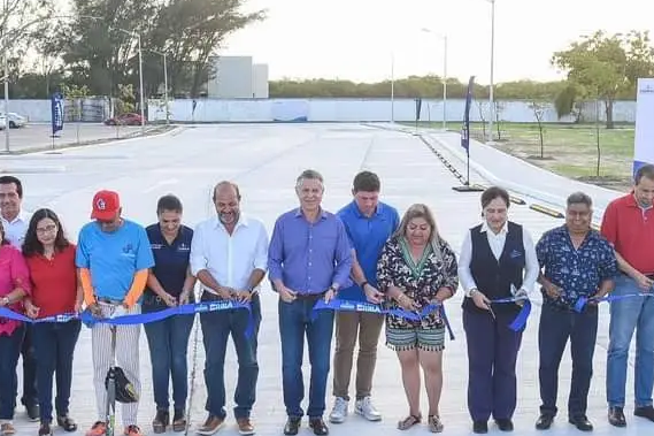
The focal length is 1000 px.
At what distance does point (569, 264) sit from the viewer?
6.59 meters

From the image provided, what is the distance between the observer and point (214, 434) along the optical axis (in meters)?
6.62

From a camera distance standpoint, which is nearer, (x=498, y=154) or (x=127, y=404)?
(x=127, y=404)

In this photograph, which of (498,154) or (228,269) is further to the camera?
(498,154)

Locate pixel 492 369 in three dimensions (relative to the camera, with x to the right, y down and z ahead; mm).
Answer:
(1118, 1025, 6790)

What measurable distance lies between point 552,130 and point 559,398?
66793mm

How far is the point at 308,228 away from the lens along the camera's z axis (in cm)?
656

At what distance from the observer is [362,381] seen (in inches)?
276

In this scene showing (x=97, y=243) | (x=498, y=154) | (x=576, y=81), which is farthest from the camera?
(x=576, y=81)

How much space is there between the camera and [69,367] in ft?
21.7

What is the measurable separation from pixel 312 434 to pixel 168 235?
162 centimetres

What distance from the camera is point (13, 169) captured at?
31423 mm

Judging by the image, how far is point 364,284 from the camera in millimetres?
6632

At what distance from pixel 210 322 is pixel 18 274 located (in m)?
1.26

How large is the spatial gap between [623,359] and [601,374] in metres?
1.48

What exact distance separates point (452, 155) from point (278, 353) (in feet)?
101

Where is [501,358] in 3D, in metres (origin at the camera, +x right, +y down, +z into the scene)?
(1.16, 0.93, 6.68)

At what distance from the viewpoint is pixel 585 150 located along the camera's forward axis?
150ft

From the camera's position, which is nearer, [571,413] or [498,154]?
[571,413]

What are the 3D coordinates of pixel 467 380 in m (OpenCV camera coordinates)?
(1.12, 1.29, 8.03)

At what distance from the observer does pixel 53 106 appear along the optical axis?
46073 millimetres

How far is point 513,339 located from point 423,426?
870mm

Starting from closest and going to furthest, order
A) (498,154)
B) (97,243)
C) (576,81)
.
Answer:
(97,243) < (498,154) < (576,81)
